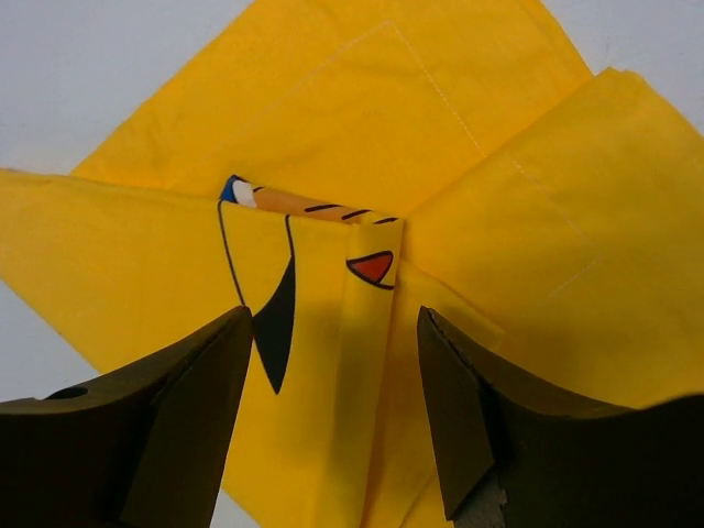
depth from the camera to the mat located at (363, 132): 7.3 in
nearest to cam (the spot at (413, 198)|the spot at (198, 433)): the spot at (198, 433)
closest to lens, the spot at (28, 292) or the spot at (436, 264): the spot at (436, 264)
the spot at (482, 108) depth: 6.7 in
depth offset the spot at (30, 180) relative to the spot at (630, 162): 3.4 in
